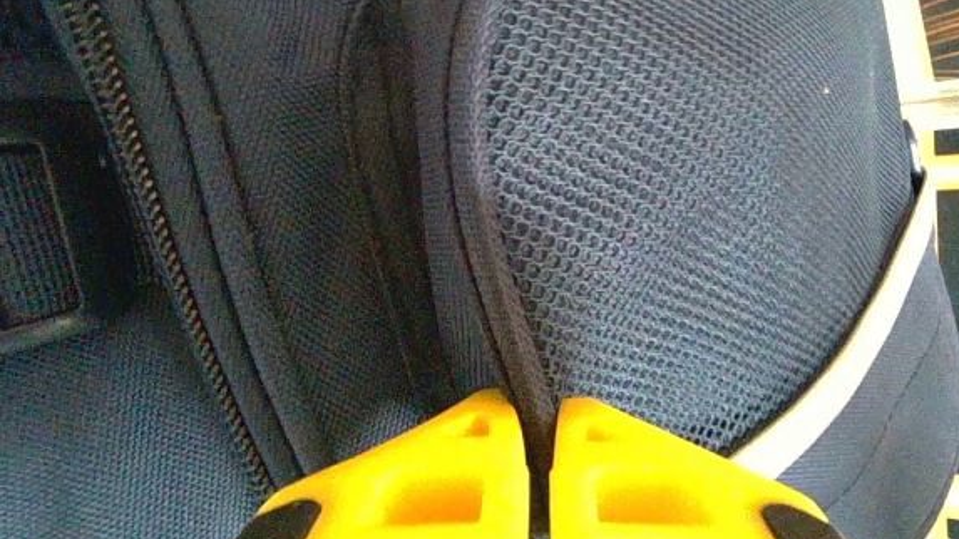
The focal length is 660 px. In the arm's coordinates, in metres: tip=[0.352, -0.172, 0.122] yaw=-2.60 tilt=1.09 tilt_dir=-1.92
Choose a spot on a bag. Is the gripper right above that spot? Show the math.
Bag: pixel (456, 124)
Where the gripper would land: (373, 402)
Offset right in the picture ≈ -0.015 m (as if seen from straight overhead; perspective puts the point's pixel right of the landing spot)
Offset up in the picture ≈ 0.042 m
Picture right, in the arm's axes = (cos(yaw), sin(yaw)) = (cos(-2.60), sin(-2.60)) = (-0.857, -0.516)
Picture up, in the arm's axes = (-sin(yaw), cos(yaw)) = (0.516, -0.857)
Move = offset right · picture right + offset up · picture up = -0.015 · (-0.857, -0.516) + 0.042 · (0.516, -0.857) = (0.035, -0.028) m
Goal = tip + move = (0.352, -0.172) + (0.035, -0.028) = (0.387, -0.200) m
Distance to move = √(0.035² + (-0.028)²) = 0.045 m
Lined up (within 0.02 m)? 0.045 ≥ 0.02, so no
